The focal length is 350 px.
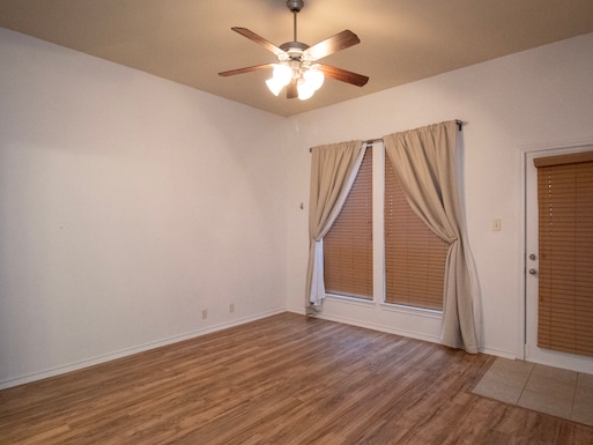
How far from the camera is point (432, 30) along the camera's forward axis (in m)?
3.11

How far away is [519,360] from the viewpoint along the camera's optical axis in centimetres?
350

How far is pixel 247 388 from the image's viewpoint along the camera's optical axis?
3.06m

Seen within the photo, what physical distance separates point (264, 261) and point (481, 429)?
3584 millimetres

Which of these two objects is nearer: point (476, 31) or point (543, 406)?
point (543, 406)

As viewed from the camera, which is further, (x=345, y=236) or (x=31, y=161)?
(x=345, y=236)

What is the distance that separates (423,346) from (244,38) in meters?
3.74

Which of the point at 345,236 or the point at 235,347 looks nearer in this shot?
the point at 235,347

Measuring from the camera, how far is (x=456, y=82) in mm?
3954

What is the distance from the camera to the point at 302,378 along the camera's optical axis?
324cm

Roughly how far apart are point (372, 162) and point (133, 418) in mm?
3803

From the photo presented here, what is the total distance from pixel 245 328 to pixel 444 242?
2.80 meters

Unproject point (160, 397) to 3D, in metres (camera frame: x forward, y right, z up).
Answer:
(2.96, -1.13, -1.46)

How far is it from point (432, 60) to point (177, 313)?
410cm

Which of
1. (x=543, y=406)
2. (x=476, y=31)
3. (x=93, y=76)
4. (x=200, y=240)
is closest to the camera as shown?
(x=543, y=406)

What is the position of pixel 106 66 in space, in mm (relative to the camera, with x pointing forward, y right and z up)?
(3792, -1977, 1633)

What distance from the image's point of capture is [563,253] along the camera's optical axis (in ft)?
10.8

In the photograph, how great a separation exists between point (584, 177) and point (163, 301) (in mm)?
4579

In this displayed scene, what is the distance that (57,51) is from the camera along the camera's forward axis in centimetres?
348

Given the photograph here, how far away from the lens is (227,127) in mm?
4896

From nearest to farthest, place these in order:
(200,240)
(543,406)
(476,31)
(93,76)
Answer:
1. (543,406)
2. (476,31)
3. (93,76)
4. (200,240)

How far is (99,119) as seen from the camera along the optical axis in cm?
375

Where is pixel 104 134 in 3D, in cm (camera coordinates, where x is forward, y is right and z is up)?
(379, -200, 92)
